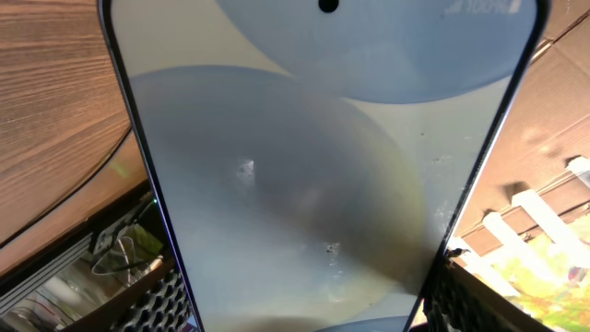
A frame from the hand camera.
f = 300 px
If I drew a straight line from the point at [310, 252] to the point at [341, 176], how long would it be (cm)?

~2.4 cm

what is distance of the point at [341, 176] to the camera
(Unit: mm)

~70 mm

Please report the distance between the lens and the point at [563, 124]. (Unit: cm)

~72.2 cm

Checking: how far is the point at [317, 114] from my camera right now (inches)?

~2.5 in

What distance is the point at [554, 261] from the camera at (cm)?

~89.0 cm

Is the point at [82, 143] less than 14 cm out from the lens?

no

